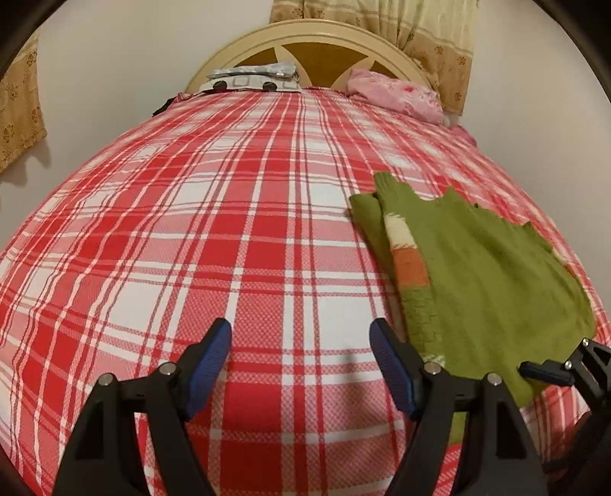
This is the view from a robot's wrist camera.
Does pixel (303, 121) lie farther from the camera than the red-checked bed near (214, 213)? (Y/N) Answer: Y
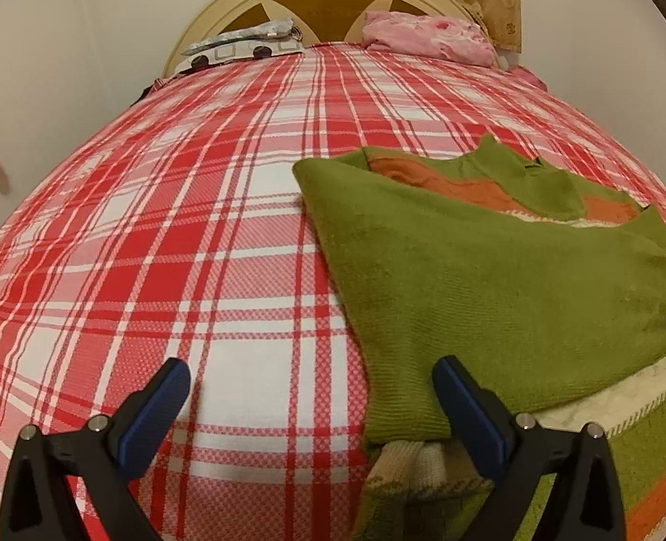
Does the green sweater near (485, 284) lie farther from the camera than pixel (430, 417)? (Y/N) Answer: Y
